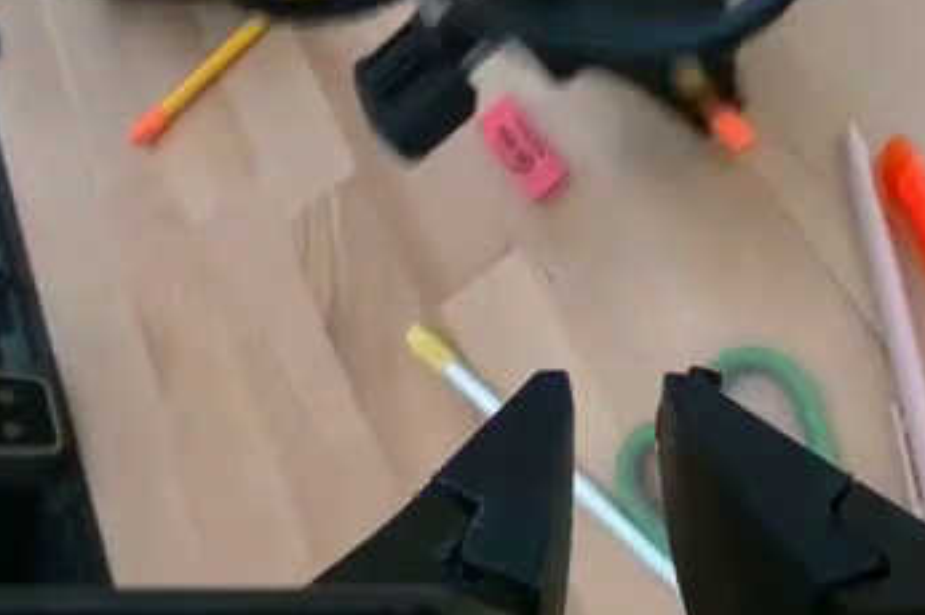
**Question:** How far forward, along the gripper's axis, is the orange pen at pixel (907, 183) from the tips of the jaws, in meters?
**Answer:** about 0.181 m

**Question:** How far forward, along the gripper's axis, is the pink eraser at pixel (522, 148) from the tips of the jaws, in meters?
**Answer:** about 0.248 m

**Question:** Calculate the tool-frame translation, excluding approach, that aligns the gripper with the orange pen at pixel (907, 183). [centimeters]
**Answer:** right by 11.0 cm / down by 2.1 cm

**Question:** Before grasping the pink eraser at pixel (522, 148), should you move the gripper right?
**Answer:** no

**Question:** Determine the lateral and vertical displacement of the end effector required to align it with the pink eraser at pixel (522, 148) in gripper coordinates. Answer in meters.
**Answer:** left by 0.018 m / down by 0.026 m

